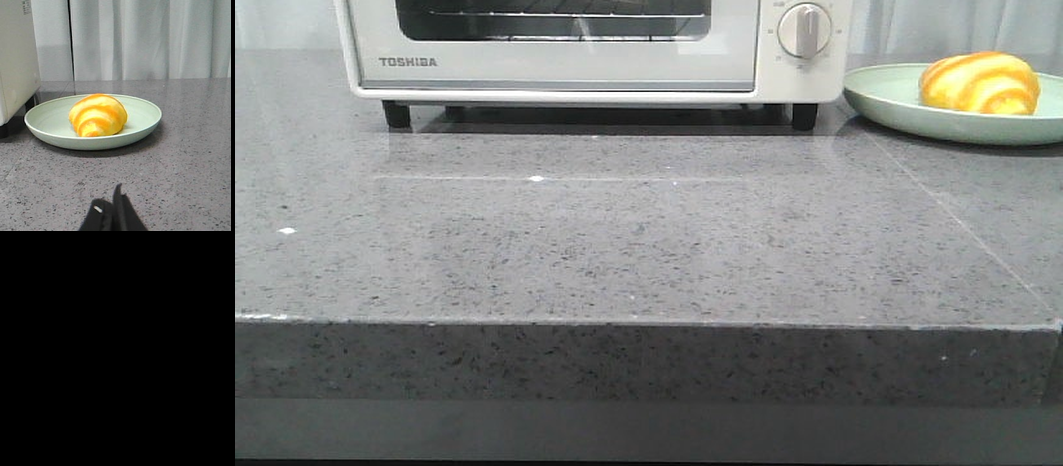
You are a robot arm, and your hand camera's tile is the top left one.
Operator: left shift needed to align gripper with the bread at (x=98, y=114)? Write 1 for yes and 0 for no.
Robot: 1
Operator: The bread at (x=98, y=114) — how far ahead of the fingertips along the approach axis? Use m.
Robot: 0.280 m
